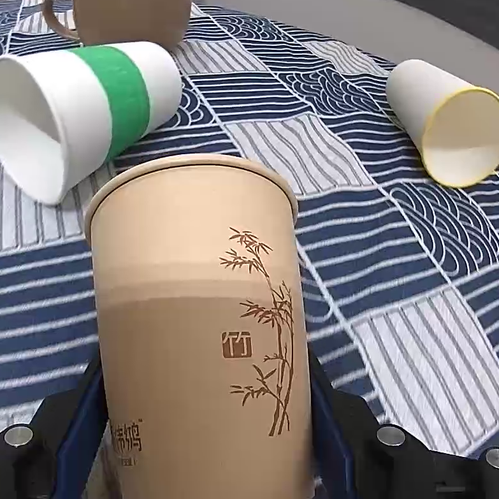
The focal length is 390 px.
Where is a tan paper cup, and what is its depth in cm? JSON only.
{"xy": [201, 331], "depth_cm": 8.3}
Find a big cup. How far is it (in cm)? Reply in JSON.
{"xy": [60, 113], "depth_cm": 13.9}
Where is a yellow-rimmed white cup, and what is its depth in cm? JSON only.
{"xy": [456, 121], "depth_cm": 19.3}
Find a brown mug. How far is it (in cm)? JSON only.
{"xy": [116, 6], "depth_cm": 23.5}
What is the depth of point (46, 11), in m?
0.27
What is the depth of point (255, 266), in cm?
9.0
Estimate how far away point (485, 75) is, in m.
0.65
